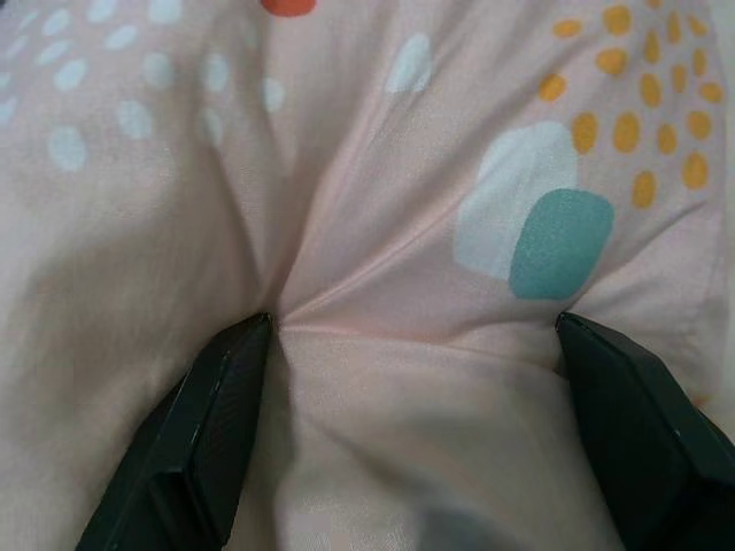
<question>Could you figure out which of the spot at pixel (532, 317) and the spot at pixel (102, 286) is farther away?</question>
<answer>The spot at pixel (532, 317).</answer>
<question>What's the camera's distance to the spot at pixel (94, 79)?</question>
<answer>About 3.2 in from the camera.</answer>
<question>Depth reading at the spot at pixel (252, 144)?</question>
<answer>It's roughly 3.5 in from the lens.</answer>
<question>Pick the nearer of the spot at pixel (644, 26) and the spot at pixel (672, 433).</question>
<answer>I'd say the spot at pixel (672, 433).</answer>
<question>How far into the scene is the spot at pixel (445, 476), counting from the camera?</question>
<answer>The camera is 3.3 in from the spot at pixel (445, 476).</answer>
